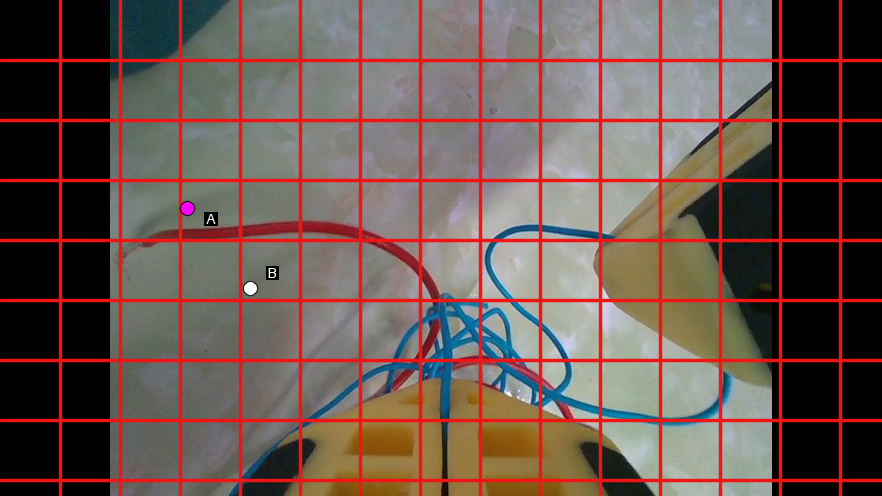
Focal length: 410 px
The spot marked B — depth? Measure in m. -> Roughly 0.146 meters.
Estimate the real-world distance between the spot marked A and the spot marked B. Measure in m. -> They're about 0.037 meters apart.
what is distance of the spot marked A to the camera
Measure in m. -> It's 0.146 meters away.
